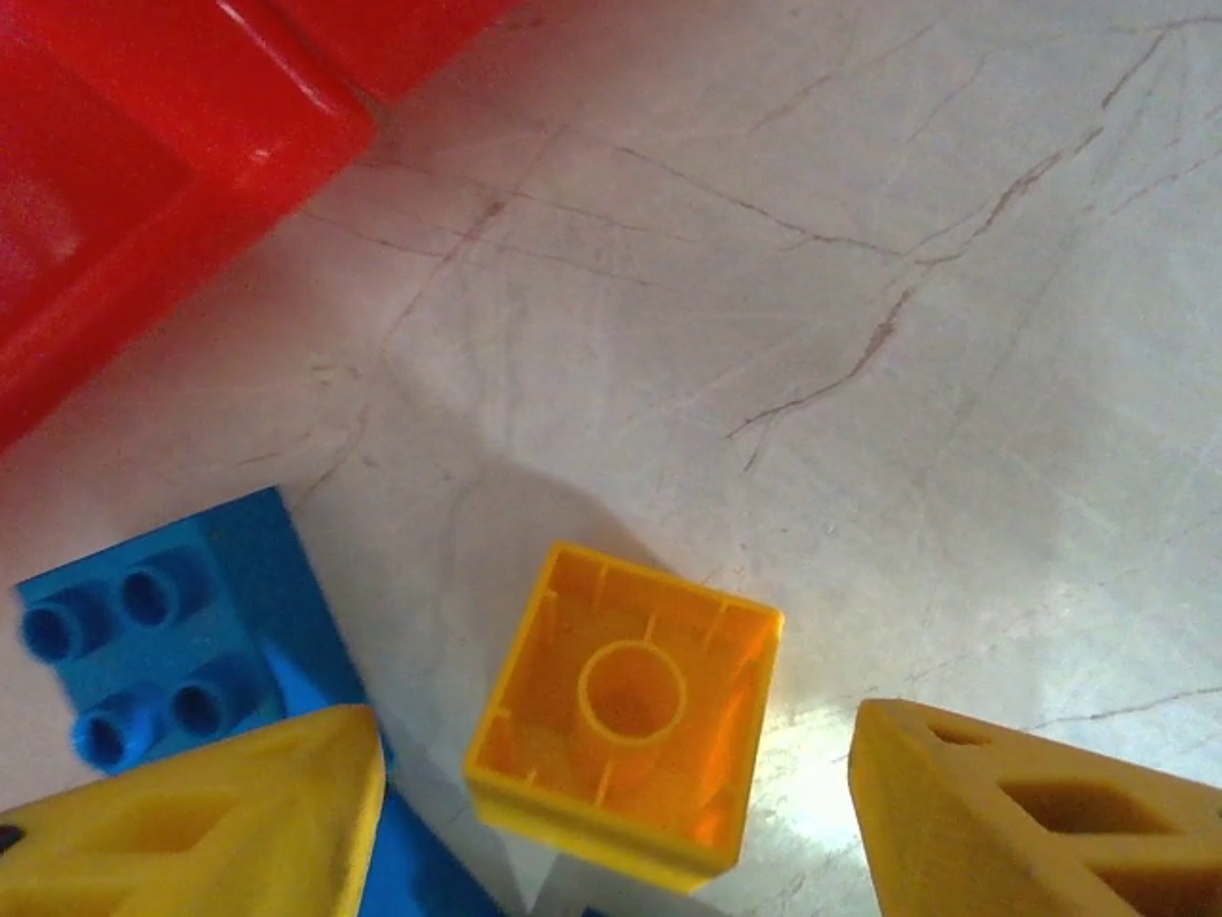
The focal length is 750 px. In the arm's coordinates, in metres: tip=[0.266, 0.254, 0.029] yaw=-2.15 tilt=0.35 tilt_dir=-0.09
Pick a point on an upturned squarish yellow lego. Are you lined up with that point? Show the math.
Upturned squarish yellow lego: at (627, 711)
Where the gripper would land: (614, 744)
Error right in the image ≈ 0.001 m
Error up in the image ≈ 0.004 m
Image right, in the arm's axes = (cos(yaw), sin(yaw)) = (cos(-2.15), sin(-2.15)) = (-0.547, -0.837)
Image up, in the arm's axes = (-sin(yaw), cos(yaw)) = (0.837, -0.547)
Move = error right * image right + error up * image up = 0.001 * (-0.547, -0.837) + 0.004 * (0.837, -0.547) = (0.003, -0.003) m
Goal = tip + move = (0.266, 0.254) + (0.003, -0.003) = (0.269, 0.251) m
Length of the move = sqrt(0.003^2 + (-0.003)^2) = 0.004 m
Lined up (within 0.02 m)? 0.004 < 0.02, so yes
